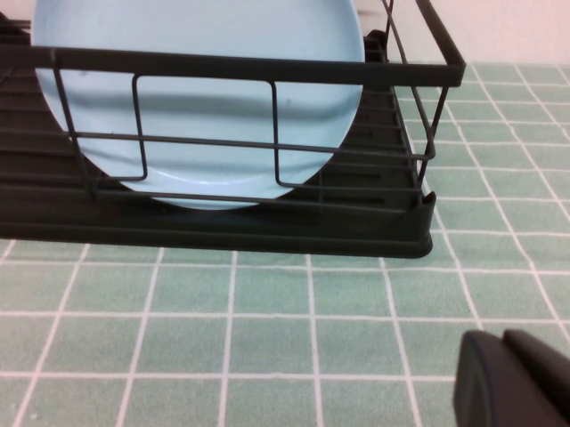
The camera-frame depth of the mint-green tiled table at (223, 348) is 31 cm.
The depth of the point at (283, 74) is 27 cm.
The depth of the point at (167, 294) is 34 cm.
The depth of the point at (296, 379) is 30 cm.
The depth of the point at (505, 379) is 9 cm.
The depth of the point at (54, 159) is 42 cm.
